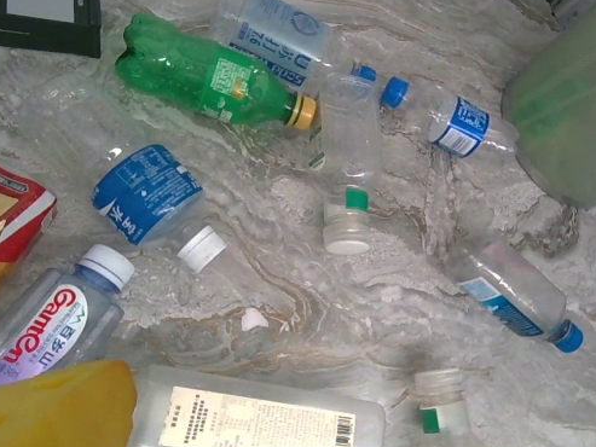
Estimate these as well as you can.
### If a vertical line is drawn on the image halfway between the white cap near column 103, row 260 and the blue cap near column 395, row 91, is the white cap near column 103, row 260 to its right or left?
left

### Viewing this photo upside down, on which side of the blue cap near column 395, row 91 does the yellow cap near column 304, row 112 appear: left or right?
right

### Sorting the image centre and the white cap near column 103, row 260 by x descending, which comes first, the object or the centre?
the centre

